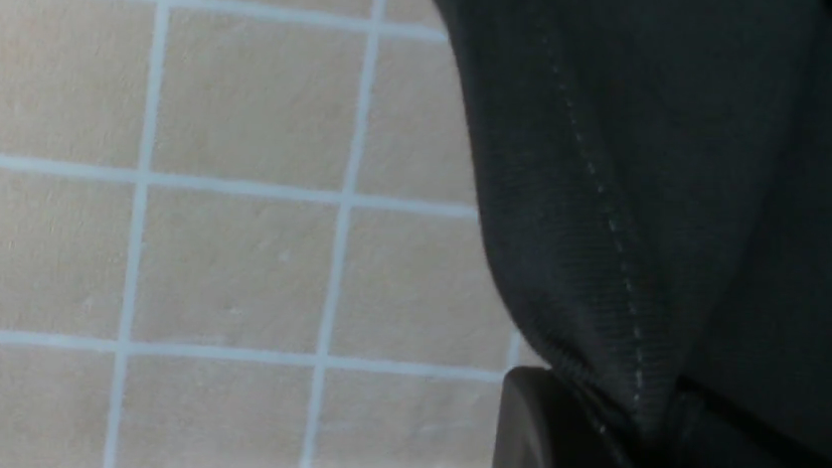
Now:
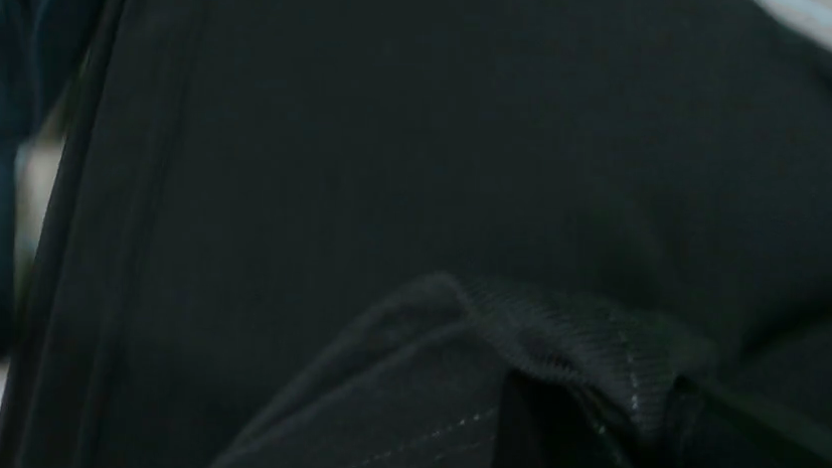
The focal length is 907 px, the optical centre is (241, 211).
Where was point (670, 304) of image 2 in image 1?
out of view
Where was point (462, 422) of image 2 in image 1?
moved
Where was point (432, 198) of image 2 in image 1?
out of view
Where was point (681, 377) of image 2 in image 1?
on the gripper
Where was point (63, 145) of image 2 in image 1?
out of view
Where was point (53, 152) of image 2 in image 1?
out of view
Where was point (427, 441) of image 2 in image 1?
moved
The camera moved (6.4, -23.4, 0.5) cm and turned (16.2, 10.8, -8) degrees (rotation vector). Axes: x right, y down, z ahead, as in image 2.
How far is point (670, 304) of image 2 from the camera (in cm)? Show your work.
Same point in image 1: out of view, so can't triangulate
Estimated depth ≈ 29.1 cm
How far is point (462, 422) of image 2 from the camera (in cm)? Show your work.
Same point in image 1: it moved, so can't triangulate
Estimated depth ≈ 12.7 cm
